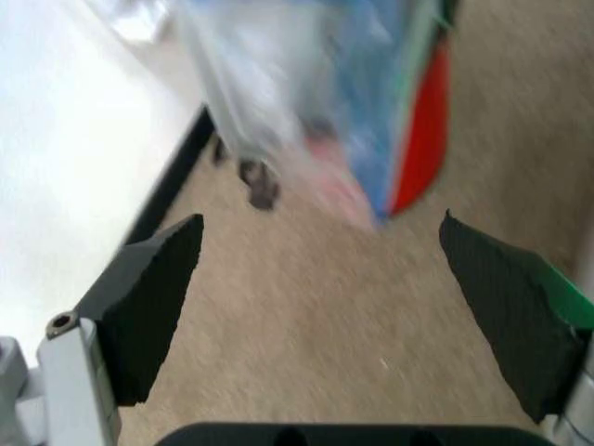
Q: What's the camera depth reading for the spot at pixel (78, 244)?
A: roughly 0.526 metres
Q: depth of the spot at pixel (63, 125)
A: roughly 0.461 metres
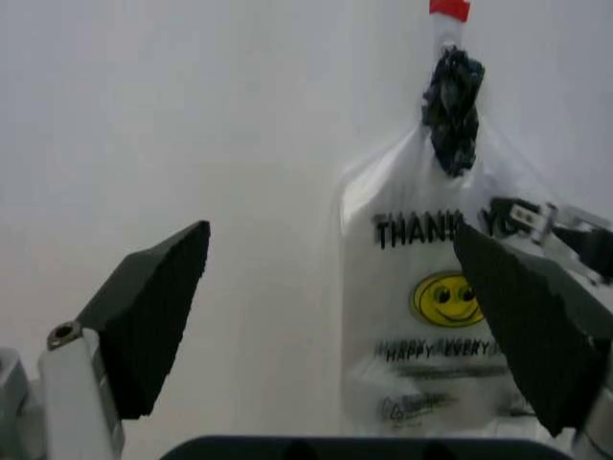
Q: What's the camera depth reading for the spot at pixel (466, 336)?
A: roughly 0.464 metres
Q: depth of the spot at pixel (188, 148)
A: roughly 0.446 metres
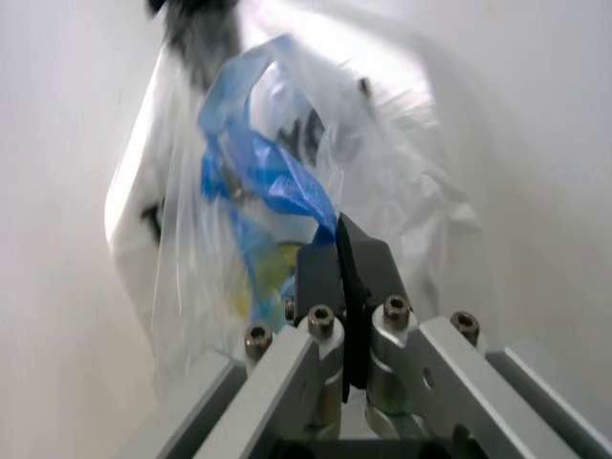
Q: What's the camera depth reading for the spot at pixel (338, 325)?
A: roughly 0.089 metres
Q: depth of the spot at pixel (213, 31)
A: roughly 0.258 metres
